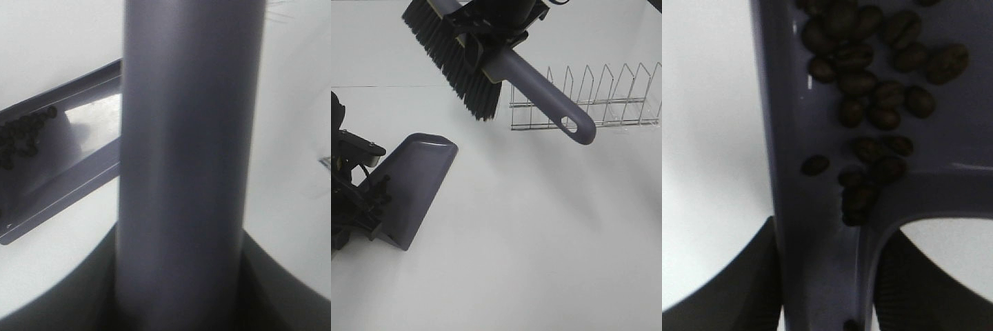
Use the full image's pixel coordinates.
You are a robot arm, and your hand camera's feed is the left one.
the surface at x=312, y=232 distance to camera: 30.9 cm
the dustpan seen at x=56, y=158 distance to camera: 34.4 cm
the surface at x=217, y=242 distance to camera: 8.6 cm
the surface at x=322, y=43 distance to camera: 31.1 cm
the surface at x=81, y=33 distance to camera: 34.1 cm
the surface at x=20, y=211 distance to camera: 34.9 cm
